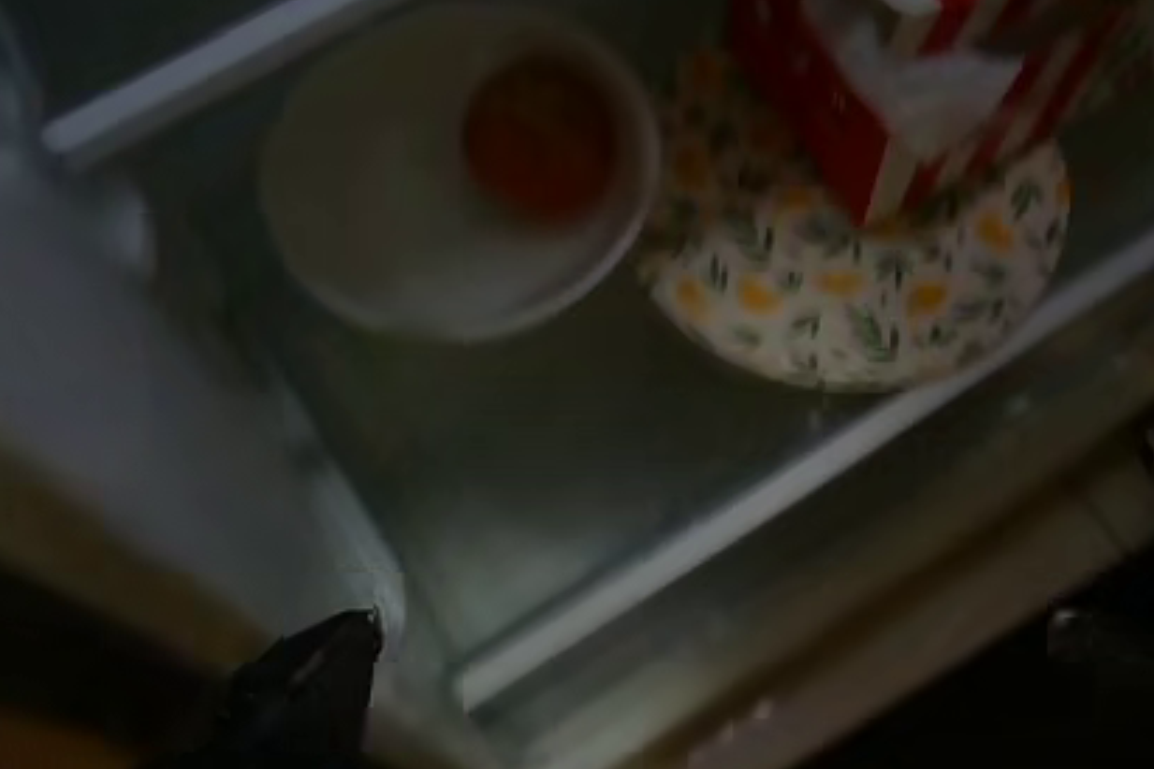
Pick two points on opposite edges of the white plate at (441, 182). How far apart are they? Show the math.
True size ≈ 15.2 cm
Edge pixels: (279, 252), (645, 95)
Size in the image = √((645 - 279)² + (252 - 95)²) = 398 px
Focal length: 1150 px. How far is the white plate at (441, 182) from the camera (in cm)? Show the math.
Depth = focal length · true size / size in the image = 1150 · 15.2 / 398 = 43.9 cm
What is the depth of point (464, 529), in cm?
44.9
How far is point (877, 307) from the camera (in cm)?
46.2
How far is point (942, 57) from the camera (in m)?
0.396
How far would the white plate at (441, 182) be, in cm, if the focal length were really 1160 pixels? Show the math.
Depth = focal length · true size / size in the image = 1160 · 15.2 / 398 = 44.3 cm
